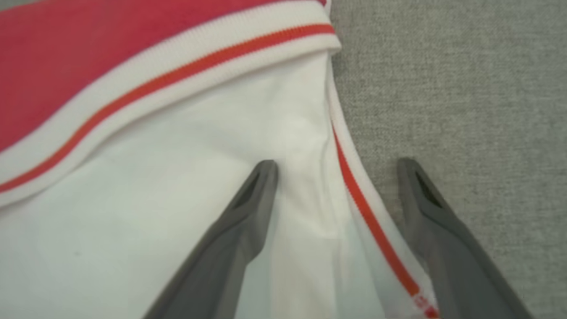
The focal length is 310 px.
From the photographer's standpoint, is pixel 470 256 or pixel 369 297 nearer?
pixel 470 256

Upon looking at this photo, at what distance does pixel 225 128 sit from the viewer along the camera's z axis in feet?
0.34

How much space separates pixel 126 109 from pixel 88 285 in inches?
2.26

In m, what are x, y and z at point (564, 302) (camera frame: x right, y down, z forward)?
(0.085, 0.044, 0.082)

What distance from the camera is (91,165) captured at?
0.361 ft

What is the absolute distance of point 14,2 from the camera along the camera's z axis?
0.453 ft

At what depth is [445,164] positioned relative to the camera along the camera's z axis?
0.307ft

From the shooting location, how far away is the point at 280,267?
0.10 m

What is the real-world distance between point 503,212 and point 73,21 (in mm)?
170

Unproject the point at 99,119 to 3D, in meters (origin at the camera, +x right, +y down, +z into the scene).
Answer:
(-0.059, -0.013, 0.104)

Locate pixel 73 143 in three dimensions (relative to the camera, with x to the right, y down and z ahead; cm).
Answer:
(-6.9, -0.5, 10.8)

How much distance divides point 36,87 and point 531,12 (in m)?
0.18

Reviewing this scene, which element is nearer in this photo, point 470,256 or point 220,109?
point 470,256

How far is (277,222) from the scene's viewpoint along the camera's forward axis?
0.10m

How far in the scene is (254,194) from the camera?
86mm

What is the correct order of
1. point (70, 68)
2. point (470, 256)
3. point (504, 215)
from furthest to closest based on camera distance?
point (70, 68) > point (504, 215) > point (470, 256)

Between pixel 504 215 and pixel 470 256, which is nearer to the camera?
pixel 470 256

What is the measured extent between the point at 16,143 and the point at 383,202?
0.12 meters

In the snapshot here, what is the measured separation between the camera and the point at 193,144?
4.14 inches

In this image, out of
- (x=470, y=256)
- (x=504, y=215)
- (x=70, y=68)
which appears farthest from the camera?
(x=70, y=68)

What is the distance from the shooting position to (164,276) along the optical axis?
0.10 meters

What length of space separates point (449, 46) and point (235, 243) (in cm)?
9.6

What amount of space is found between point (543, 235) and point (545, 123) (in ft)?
0.12
